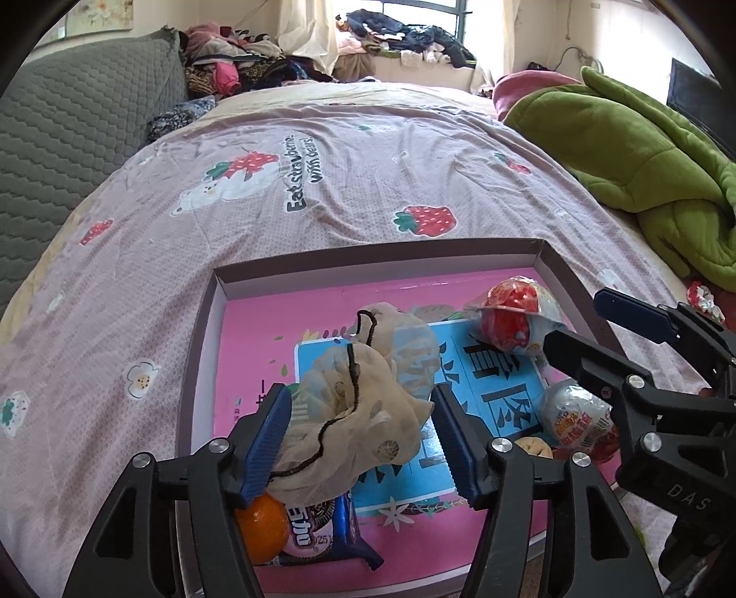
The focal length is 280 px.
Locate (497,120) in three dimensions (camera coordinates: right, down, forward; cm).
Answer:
(35.0, -51.3, 55.4)

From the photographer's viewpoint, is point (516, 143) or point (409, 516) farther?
point (516, 143)

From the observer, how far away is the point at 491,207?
0.312 metres

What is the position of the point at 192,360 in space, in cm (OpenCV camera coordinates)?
(-10.9, 2.8, 15.5)

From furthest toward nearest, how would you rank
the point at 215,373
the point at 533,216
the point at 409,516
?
the point at 533,216 > the point at 215,373 > the point at 409,516

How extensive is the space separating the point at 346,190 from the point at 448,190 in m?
0.131

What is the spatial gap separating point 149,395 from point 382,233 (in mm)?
252

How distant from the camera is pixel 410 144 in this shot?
16.27 inches

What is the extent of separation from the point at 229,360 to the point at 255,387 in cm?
3.1

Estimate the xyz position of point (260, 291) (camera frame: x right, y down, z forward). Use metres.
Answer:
(-0.083, -0.019, 0.217)

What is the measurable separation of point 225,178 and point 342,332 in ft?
1.026

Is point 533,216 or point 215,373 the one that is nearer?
point 215,373

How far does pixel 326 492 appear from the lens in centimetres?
9.5

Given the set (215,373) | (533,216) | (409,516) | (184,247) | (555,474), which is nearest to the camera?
(555,474)

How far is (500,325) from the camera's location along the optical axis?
0.163 meters

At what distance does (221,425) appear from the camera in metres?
0.154

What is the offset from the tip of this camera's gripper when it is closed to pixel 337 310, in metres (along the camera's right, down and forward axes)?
(-0.019, -0.039, 0.080)

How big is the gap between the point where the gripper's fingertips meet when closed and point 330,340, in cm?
7.1

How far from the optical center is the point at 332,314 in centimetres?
20.9

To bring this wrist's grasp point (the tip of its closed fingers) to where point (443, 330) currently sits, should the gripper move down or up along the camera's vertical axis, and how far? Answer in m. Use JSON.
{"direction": "up", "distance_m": 0.024}

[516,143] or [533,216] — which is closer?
[533,216]

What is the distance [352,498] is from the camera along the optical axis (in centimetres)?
13.0

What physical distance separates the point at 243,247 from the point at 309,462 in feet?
0.738

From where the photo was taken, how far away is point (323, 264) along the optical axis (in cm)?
21.7

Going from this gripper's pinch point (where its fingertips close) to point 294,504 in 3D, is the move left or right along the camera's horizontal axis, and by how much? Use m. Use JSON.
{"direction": "left", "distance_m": 0.027}

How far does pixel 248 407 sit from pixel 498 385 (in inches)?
6.47

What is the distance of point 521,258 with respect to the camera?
0.238m
